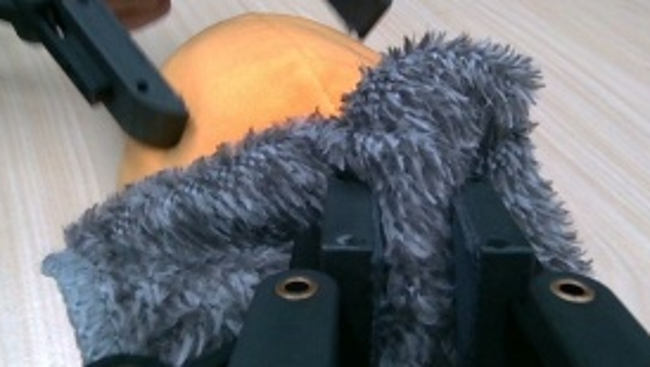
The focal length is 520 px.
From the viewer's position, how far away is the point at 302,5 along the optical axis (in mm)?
383

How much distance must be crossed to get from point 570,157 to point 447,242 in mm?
231

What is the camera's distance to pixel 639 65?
1.171 feet

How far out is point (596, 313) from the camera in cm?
6.4

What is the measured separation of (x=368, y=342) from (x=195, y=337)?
0.097ft

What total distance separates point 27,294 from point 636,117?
342mm

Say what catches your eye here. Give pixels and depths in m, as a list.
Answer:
- shaggy grey cloth [276,185]: 0.093 m

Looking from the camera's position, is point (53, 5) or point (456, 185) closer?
point (456, 185)

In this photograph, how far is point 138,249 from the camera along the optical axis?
0.304 ft

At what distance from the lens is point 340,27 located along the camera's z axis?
364 millimetres

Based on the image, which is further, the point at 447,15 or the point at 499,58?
the point at 447,15

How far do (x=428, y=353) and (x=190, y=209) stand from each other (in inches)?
1.84

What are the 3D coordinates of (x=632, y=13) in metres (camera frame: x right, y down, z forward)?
(0.258, -0.144, 0.414)

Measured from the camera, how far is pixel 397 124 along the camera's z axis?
0.086 meters

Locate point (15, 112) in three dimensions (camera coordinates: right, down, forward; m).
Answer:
(-0.166, -0.038, 0.283)

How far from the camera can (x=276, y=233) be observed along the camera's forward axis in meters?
0.094

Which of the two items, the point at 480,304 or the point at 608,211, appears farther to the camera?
the point at 608,211

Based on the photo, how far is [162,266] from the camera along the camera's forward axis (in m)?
0.091
